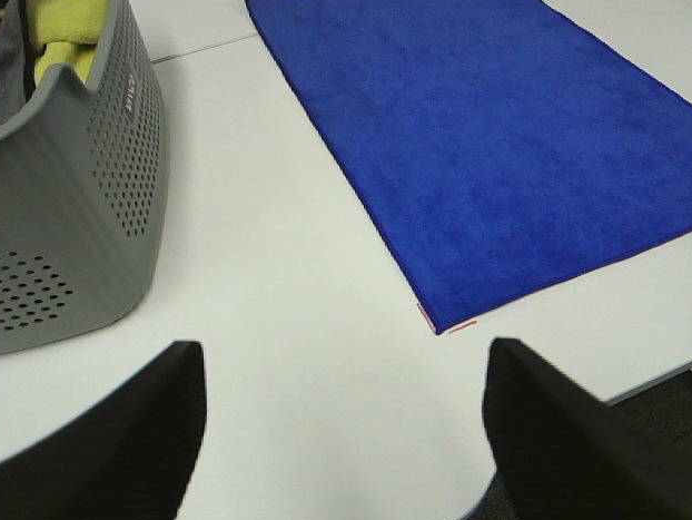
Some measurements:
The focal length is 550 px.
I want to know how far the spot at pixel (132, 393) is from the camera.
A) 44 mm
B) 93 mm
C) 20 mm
B) 93 mm

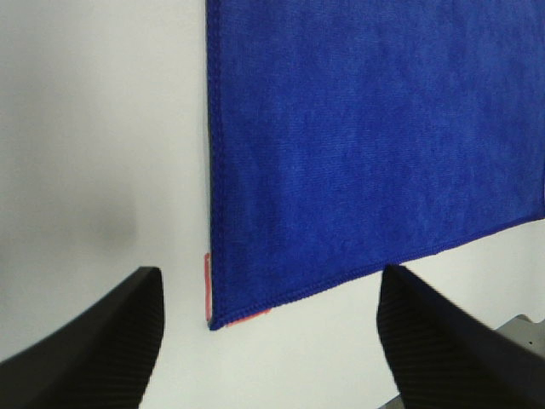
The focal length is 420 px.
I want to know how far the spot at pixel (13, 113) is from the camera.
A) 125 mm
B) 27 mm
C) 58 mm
A) 125 mm

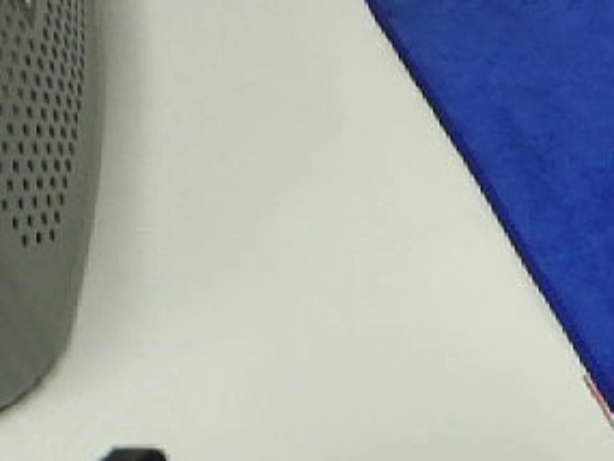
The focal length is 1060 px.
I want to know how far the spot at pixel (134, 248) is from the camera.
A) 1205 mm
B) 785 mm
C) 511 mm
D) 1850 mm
C) 511 mm

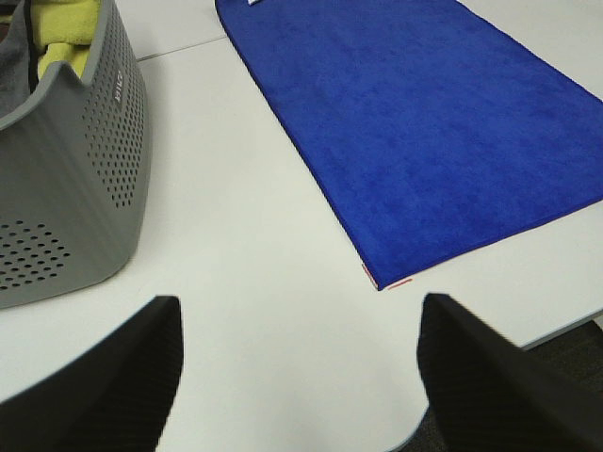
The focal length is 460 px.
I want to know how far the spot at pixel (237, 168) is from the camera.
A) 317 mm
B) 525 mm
B) 525 mm

